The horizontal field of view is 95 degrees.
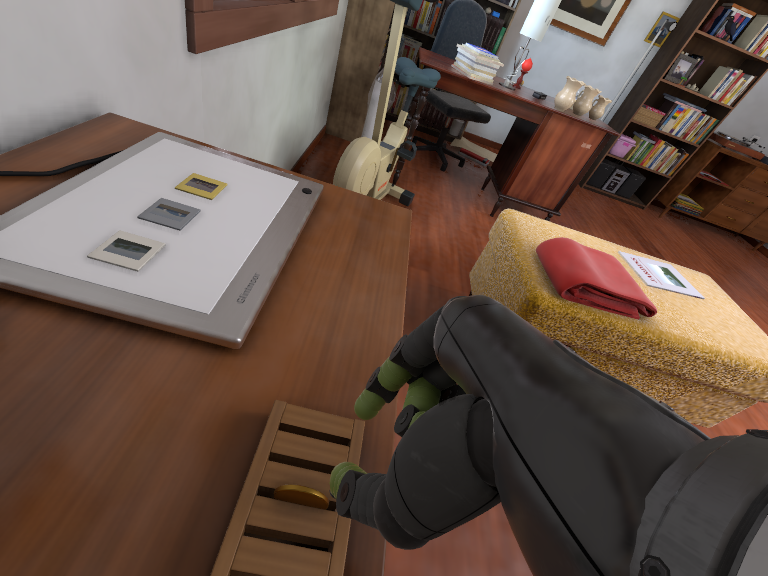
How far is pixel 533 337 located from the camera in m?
0.105

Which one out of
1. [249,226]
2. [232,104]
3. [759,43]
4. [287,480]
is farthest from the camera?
[759,43]

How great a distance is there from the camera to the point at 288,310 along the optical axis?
41.0cm

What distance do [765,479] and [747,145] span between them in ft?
16.327

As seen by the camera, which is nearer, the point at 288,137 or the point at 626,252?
the point at 626,252

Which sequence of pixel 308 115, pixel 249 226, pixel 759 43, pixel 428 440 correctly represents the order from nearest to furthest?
1. pixel 428 440
2. pixel 249 226
3. pixel 308 115
4. pixel 759 43

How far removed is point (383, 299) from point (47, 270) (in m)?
0.346

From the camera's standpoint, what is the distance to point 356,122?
278.3 cm

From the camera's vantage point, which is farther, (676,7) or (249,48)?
(676,7)

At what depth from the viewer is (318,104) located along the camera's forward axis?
7.734 feet

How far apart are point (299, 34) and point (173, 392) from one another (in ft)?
5.719

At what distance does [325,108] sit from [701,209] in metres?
4.019

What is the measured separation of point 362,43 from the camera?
2.446 meters

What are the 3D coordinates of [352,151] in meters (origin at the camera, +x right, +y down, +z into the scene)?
(-0.146, -0.633, 1.643)

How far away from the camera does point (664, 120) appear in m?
3.385

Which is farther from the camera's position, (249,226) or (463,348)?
(249,226)

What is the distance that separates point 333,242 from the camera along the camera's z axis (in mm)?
531

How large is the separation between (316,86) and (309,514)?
2.380 metres

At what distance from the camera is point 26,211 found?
37.6 cm

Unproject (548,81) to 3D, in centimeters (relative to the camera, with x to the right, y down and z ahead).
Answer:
(164.1, -206.0, 353.4)

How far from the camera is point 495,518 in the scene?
105.9cm

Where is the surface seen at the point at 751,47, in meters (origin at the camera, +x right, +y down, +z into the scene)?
(3.094, -2.025, 2.982)

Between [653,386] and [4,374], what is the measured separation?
65.14 inches
